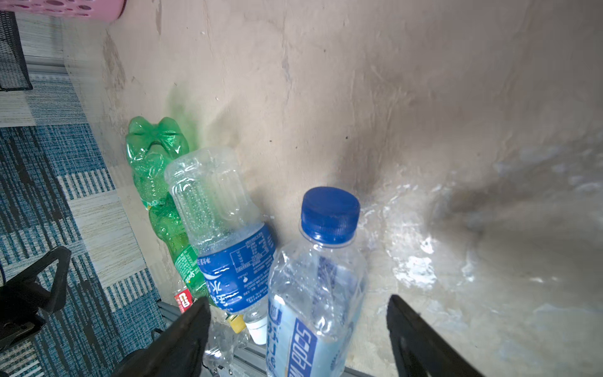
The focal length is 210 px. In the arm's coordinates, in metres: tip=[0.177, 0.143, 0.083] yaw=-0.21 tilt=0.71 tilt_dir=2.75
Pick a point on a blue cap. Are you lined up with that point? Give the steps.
Blue cap: at (329, 206)
Going straight down, the gripper lands at: (328, 272)
Gap right in the image ≈ -0.005 m
Gap up in the image ≈ 0.033 m
Image right, in the arm's axes = (cos(yaw), sin(yaw)) = (cos(-0.21), sin(-0.21)) = (0.978, -0.208)
Image up, in the arm's axes = (-sin(yaw), cos(yaw)) = (0.208, 0.978)
Move = gap right × image right + gap up × image up = -0.005 × (0.978, -0.208) + 0.033 × (0.208, 0.978) = (0.002, 0.033) m
Target = tip + move = (0.177, 0.143) + (0.002, 0.033) = (0.179, 0.176) m
Distance to move = √(0.002² + 0.033²) = 0.033 m
Lined up (within 0.02 m)? 0.033 ≥ 0.02, so no
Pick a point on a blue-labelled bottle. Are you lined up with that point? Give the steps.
Blue-labelled bottle: at (317, 281)
Going straight down, the gripper lands at: (328, 272)
Gap right in the image ≈ -0.004 m
Gap up in the image ≈ -0.006 m
Image right, in the arm's axes = (cos(yaw), sin(yaw)) = (cos(-0.21), sin(-0.21)) = (0.978, -0.208)
Image up, in the arm's axes = (-sin(yaw), cos(yaw)) = (0.208, 0.978)
Move = gap right × image right + gap up × image up = -0.004 × (0.978, -0.208) + (-0.006) × (0.208, 0.978) = (-0.005, -0.005) m
Target = tip + move = (0.177, 0.143) + (-0.005, -0.005) = (0.172, 0.138) m
Distance to move = √((-0.005)² + (-0.005)²) = 0.007 m
Lined up (within 0.02 m)? 0.007 < 0.02, so yes
